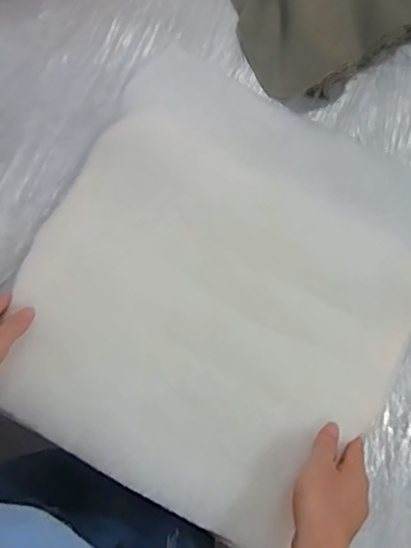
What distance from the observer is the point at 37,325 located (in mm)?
615

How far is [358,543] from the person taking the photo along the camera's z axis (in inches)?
26.29

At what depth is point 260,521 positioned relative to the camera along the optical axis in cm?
59.0

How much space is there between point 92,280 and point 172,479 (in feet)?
0.81

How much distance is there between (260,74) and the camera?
69.2 cm

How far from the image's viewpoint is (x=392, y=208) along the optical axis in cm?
65.4

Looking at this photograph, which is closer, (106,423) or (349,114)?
(106,423)

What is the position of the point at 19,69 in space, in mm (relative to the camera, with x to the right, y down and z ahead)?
(-270, -298, 700)

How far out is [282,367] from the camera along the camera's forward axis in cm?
62.3

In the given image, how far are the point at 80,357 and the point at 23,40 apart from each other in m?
0.46

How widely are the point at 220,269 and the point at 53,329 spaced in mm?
211

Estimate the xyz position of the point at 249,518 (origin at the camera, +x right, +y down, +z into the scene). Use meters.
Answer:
(0.050, 0.264, 0.591)

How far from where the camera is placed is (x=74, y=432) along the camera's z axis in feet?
1.98

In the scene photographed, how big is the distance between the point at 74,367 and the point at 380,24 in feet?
1.99

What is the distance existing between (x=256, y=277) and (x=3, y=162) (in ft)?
1.27

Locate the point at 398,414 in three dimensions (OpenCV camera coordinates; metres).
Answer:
(0.253, 0.179, 0.668)

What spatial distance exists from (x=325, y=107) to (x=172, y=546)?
575 millimetres

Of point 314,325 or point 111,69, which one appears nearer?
point 314,325

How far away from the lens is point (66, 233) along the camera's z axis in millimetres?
638

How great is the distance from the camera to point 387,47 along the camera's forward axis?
673mm
